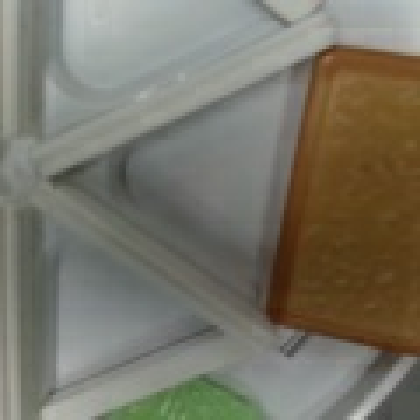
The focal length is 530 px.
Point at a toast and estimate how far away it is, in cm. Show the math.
Pixel: (355, 197)
Endpoints: (343, 50), (343, 337)
Span in the image = 337 − 50 = 287 px
Real span ≈ 8.2 cm
Distance = focal length × real span / span in the image = 530 × 8.2 / 287 = 15.1 cm
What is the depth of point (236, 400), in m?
0.183
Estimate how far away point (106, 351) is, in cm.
18.2
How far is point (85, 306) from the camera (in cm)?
17.7
